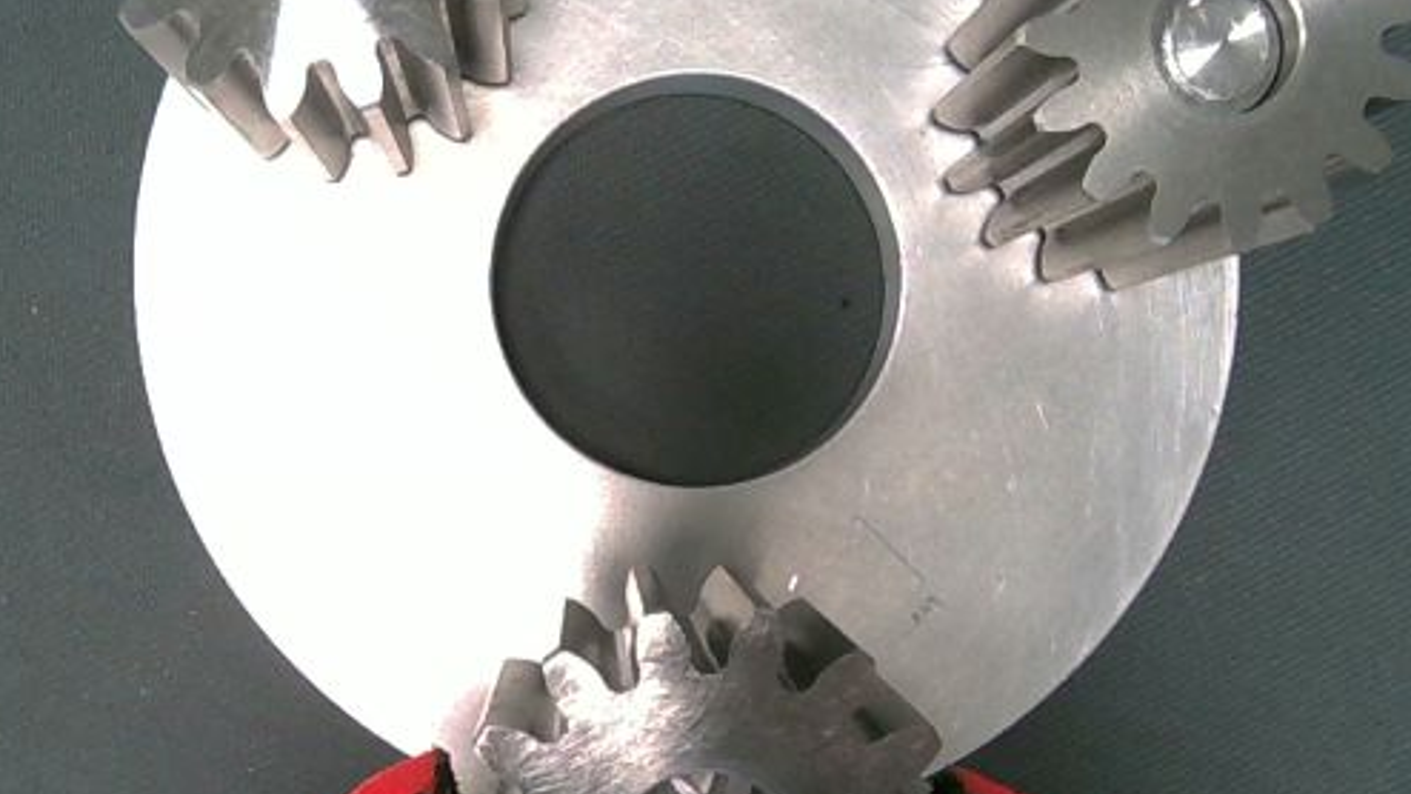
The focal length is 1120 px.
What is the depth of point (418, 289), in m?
0.134
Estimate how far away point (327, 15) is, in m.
0.107
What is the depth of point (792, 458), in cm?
14.0
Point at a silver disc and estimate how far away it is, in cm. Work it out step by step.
Pixel: (381, 492)
Opposite edges: (138, 297), (1235, 297)
Span in the image = 1235 - 138 = 1097 px
Actual span ≈ 13.5 cm
Distance = focal length · actual span / span in the image = 1120 · 13.5 / 1097 = 13.8 cm
